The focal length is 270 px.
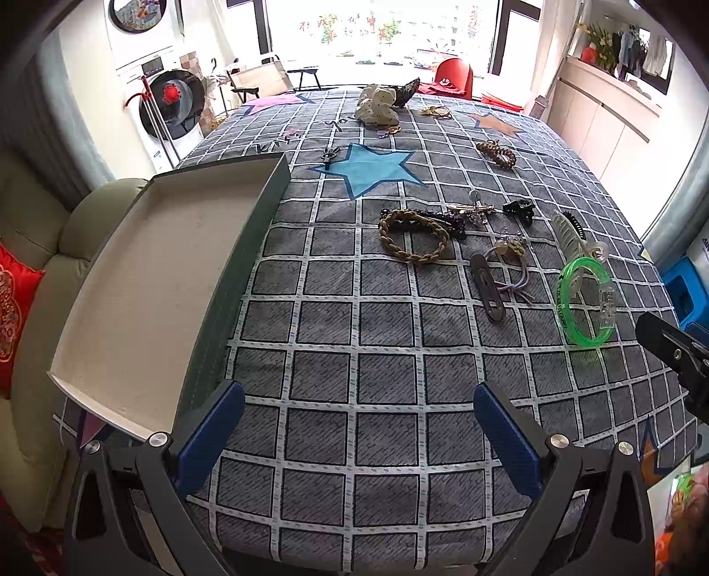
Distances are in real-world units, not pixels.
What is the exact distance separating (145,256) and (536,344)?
0.39 m

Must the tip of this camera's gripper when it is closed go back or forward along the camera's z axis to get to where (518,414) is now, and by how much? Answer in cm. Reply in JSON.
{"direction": "back", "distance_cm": 5.3}

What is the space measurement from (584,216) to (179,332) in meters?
0.48

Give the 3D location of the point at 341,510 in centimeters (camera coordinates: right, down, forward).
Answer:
(-0.9, 12.1, 12.6)

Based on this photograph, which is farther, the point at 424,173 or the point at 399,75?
the point at 399,75

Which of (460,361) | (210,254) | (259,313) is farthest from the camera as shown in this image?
(210,254)

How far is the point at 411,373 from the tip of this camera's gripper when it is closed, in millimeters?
56

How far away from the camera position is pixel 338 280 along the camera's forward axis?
0.21 meters

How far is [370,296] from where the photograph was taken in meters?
0.20

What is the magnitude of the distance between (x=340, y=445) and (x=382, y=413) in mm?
33

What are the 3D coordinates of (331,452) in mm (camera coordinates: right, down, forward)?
(-15, 90, 147)

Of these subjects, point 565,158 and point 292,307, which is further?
point 565,158

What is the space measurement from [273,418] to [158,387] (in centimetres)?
10.1

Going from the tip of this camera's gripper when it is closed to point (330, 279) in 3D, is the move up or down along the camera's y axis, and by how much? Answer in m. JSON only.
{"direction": "up", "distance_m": 0.054}

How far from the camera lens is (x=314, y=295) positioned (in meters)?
0.20

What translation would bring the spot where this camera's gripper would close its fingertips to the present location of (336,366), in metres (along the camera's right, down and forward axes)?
(-0.013, 0.007, 0.046)

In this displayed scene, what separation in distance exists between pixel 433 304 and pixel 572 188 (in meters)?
0.35

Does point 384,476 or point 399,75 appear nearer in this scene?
point 384,476

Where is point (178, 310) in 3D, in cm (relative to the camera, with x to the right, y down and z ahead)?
(-15.2, 0.6, 19.7)

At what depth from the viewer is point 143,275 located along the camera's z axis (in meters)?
0.22

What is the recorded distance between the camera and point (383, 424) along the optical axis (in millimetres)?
156

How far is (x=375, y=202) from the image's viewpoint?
0.26 m

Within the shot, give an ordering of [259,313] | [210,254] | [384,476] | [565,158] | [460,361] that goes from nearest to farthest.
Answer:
[384,476]
[460,361]
[259,313]
[210,254]
[565,158]

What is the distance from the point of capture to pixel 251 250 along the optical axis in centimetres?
21.3

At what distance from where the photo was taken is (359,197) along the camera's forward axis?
0.866ft

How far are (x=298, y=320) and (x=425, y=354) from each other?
9.2cm

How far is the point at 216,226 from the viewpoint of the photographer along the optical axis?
24.8cm
